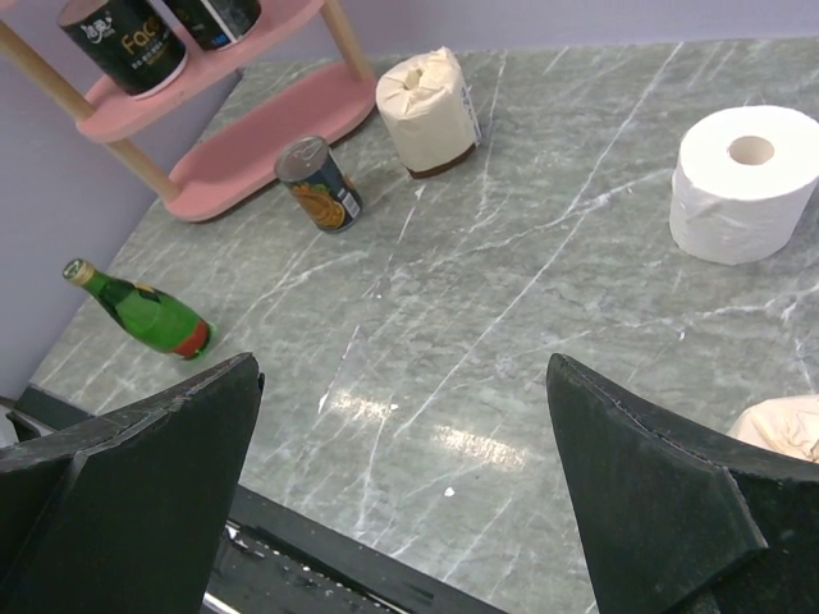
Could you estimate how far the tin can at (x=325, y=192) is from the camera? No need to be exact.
25 inches
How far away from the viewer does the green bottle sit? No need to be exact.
23 inches
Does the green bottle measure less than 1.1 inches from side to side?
no
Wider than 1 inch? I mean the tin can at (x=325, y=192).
yes
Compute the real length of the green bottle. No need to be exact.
7 inches
